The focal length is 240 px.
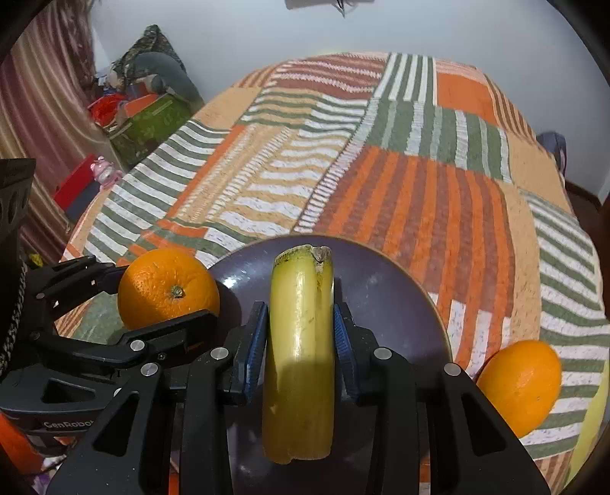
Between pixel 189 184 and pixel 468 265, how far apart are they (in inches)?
13.05

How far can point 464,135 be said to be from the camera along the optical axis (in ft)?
0.72

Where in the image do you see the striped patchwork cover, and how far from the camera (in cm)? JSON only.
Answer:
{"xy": [381, 190], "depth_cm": 20.3}

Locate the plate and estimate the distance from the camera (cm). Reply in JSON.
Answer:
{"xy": [381, 282], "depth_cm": 13.9}

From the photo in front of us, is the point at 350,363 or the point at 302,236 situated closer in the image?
the point at 350,363

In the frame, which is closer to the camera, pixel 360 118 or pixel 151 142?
pixel 360 118

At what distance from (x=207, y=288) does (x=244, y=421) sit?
0.09m

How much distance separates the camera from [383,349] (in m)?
0.08

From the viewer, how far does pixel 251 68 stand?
993 millimetres

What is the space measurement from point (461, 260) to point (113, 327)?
1.021 ft

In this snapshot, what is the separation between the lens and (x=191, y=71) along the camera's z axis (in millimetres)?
1034

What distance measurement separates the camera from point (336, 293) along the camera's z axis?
0.493 feet

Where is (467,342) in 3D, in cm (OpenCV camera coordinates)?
(10.7, 5.7, 11.2)

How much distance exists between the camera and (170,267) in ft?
0.40

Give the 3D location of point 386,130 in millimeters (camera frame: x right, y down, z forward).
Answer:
(117, -160, 265)

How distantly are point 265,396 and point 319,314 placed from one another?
0.05 metres

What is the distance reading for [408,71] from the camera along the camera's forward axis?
1.044ft

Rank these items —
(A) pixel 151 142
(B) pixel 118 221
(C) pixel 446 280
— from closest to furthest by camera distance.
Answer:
1. (C) pixel 446 280
2. (B) pixel 118 221
3. (A) pixel 151 142

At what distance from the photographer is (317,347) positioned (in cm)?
9.7
